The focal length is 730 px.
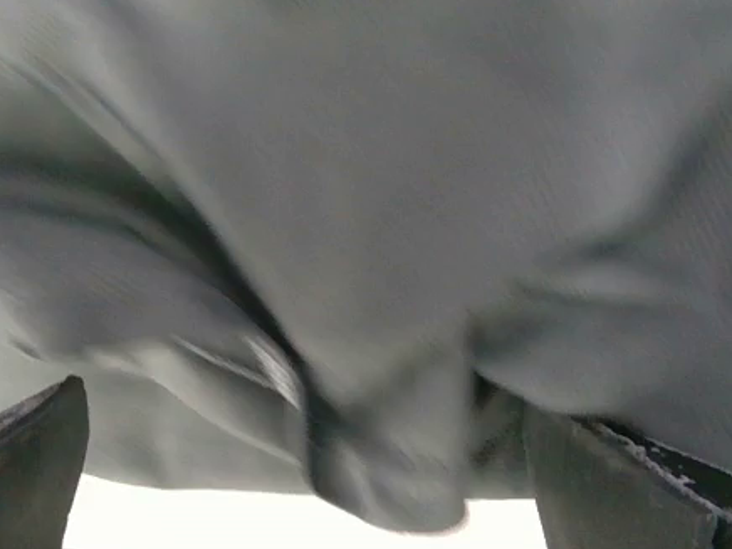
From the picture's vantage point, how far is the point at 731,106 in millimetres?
109

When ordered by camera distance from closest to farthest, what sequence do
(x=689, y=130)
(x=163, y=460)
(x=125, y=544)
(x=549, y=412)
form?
(x=689, y=130)
(x=549, y=412)
(x=163, y=460)
(x=125, y=544)

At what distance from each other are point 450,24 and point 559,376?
0.207 feet

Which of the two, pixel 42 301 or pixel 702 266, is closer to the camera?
pixel 702 266

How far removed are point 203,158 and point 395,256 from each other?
39mm

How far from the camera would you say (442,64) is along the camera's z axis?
4.70 inches

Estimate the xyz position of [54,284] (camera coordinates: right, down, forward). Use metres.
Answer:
(-0.064, 0.002, 0.144)

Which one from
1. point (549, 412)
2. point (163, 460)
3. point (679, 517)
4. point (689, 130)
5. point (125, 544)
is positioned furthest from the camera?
point (125, 544)

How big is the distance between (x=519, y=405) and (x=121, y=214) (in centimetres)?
8.9

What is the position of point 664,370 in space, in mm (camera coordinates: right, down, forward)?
(50, 16, 125)

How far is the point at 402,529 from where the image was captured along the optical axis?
15.9cm

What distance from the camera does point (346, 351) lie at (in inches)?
5.59

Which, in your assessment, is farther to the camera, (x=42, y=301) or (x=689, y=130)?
(x=42, y=301)

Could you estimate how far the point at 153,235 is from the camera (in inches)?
5.75

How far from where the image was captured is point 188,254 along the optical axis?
0.479 feet

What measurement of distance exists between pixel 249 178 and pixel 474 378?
0.189 feet

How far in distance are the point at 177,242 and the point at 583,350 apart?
3.18 inches

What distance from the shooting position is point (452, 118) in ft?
0.401

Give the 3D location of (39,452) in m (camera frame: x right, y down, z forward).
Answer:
(-0.055, 0.030, 0.117)

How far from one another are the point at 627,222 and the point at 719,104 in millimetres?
22

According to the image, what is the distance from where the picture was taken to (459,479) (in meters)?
0.154

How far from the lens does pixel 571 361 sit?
0.130m

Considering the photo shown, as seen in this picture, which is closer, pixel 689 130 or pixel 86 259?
pixel 689 130
